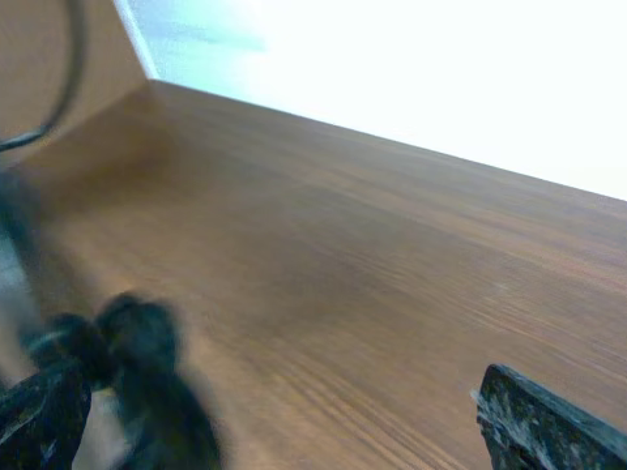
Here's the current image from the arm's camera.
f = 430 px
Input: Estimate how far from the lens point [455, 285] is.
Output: Approximately 0.491 m
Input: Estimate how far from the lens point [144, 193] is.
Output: Approximately 0.703 m
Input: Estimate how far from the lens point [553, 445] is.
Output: Approximately 0.073 m
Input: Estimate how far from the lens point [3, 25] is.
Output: Approximately 0.748 m
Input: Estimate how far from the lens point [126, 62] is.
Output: Approximately 0.966 m
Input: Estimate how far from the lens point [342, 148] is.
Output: Approximately 0.705 m
